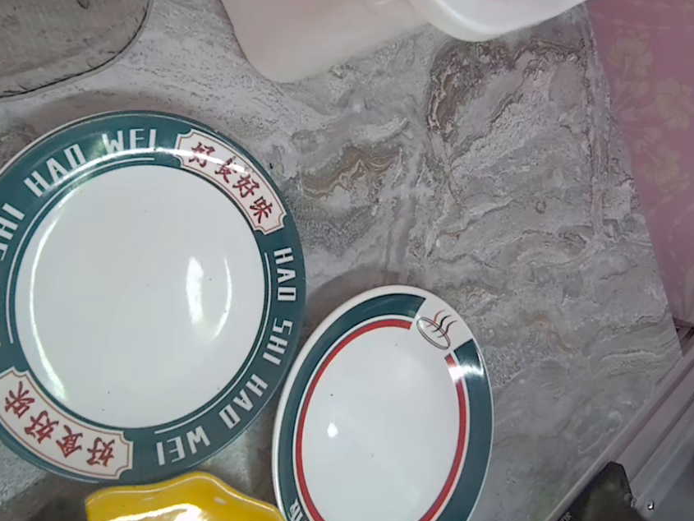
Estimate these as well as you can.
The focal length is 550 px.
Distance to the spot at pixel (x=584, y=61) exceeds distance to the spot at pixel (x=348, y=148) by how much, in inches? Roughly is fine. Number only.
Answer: 6
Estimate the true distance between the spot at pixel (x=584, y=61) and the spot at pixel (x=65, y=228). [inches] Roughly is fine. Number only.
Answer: 19
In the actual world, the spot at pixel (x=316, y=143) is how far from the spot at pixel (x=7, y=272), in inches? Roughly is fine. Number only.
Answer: 8
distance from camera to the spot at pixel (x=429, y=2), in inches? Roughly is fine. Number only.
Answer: 7
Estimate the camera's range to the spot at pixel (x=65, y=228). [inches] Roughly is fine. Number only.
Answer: 11
